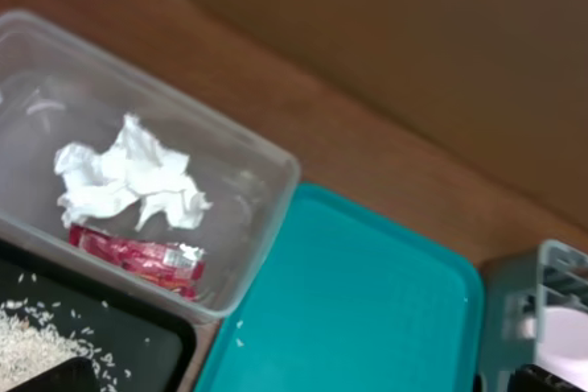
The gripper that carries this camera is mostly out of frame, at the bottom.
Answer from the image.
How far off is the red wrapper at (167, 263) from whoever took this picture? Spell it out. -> forty-five centimetres
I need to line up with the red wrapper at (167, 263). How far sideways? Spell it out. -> left fifteen centimetres
